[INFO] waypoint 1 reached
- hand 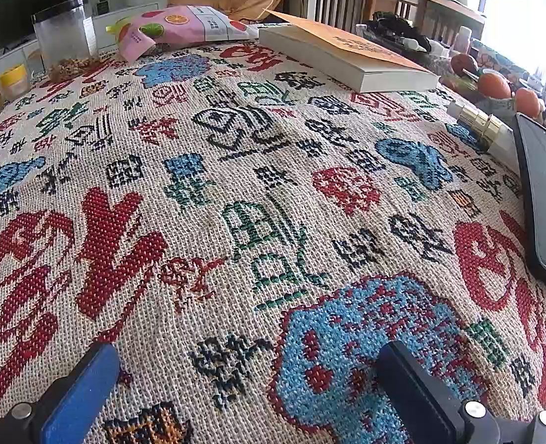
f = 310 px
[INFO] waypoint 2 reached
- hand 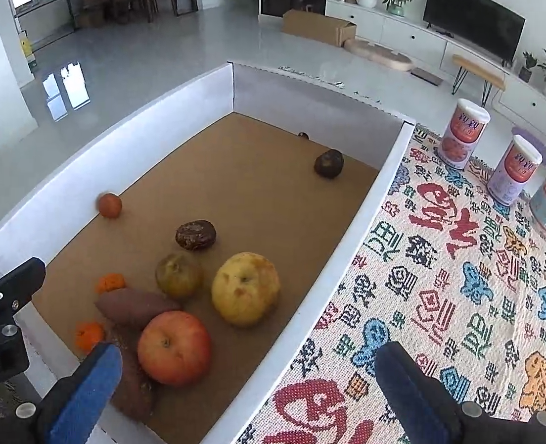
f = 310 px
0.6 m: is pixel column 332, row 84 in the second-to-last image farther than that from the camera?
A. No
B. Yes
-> A.
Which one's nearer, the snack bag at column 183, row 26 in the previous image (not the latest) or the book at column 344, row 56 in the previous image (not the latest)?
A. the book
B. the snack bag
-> A.
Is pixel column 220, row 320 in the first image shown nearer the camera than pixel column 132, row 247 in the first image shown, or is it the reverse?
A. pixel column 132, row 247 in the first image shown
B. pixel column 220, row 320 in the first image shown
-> B.
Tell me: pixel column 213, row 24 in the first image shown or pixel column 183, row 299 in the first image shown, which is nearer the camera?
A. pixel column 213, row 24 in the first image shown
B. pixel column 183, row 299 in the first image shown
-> B.
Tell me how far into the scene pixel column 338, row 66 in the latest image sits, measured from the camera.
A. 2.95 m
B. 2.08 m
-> B.
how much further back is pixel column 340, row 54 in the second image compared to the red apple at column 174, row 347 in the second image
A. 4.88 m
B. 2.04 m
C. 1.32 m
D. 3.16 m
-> B.
